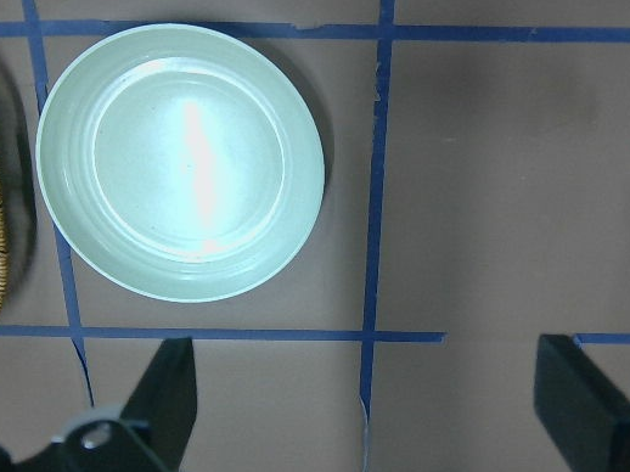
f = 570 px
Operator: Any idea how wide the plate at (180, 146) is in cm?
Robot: Roughly 20 cm.
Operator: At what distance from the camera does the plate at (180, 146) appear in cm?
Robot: Roughly 40 cm.
